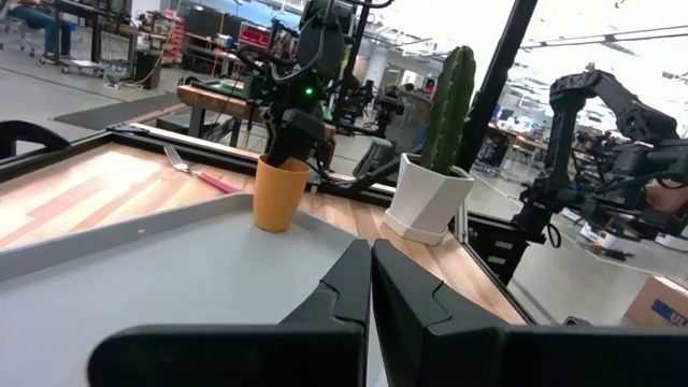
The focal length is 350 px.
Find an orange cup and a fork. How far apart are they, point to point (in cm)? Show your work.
Orange cup: pixel (281, 182), depth ≈ 50.9 cm
Fork: pixel (180, 166), depth ≈ 67.4 cm
Difference in the image plane ≈ 23.1 cm
Depth difference = 67.4 - 50.9 = 16.5 cm
Distance = √(difference in the image plane² + depth difference²) = √(23.1² + 16.5²) = 28.4 cm
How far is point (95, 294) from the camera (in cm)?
31.9
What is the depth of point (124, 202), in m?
0.49
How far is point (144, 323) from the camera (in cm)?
30.5
